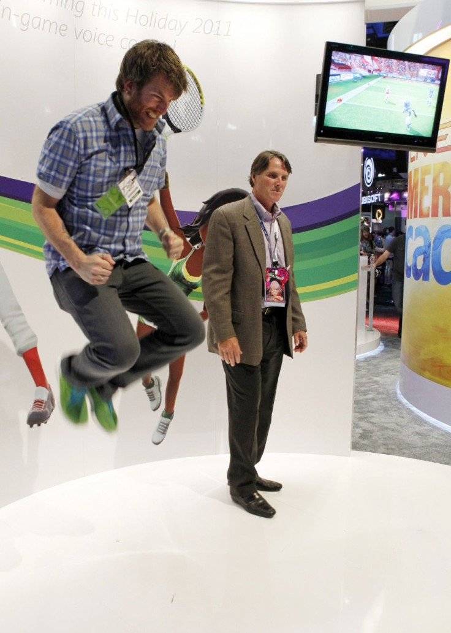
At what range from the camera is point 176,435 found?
388cm

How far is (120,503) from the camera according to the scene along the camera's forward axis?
3.30m

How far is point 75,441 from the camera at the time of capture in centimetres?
346

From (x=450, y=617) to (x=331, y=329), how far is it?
2.06 m

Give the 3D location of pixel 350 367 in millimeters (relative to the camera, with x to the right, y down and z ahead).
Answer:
(861, 356, 4051)

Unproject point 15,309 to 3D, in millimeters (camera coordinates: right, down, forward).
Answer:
(-1103, -39, 3072)

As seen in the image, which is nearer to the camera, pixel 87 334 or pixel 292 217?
pixel 87 334

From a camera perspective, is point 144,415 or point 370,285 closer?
point 144,415

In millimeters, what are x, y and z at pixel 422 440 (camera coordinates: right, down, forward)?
(1533, 963, 4562)

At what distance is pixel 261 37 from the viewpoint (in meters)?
3.71

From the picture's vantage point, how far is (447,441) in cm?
453

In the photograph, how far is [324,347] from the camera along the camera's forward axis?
4055 mm

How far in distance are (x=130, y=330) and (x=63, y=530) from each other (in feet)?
4.59

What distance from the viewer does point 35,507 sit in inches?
127

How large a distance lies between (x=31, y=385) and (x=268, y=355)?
4.25ft

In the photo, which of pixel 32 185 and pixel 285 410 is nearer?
pixel 32 185

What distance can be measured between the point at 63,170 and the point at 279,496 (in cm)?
227

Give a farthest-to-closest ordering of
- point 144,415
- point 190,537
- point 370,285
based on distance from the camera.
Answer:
point 370,285
point 144,415
point 190,537

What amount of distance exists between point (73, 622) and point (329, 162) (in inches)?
119

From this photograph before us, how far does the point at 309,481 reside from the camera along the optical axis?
368cm

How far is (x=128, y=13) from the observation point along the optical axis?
10.8 ft

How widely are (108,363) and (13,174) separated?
1374 mm

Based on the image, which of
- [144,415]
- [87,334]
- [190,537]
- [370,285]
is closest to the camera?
[87,334]
